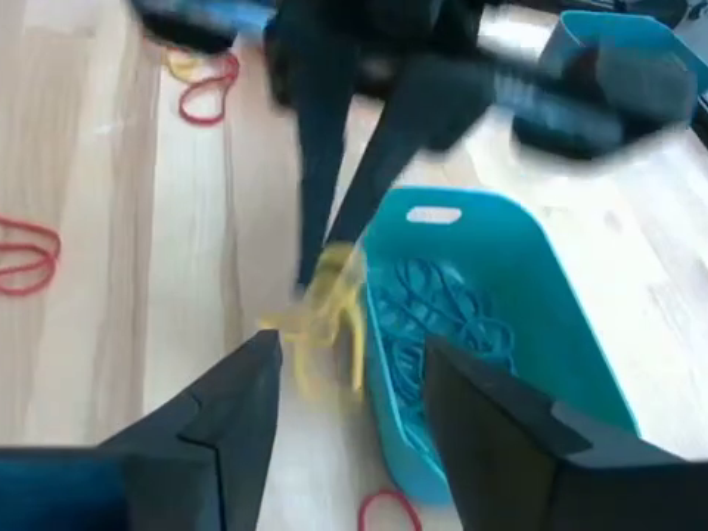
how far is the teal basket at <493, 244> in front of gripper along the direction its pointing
About 170 mm.

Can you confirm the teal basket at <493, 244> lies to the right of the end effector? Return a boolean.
True

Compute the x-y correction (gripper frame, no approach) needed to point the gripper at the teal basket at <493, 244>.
Right: 97 mm / down: 28 mm.

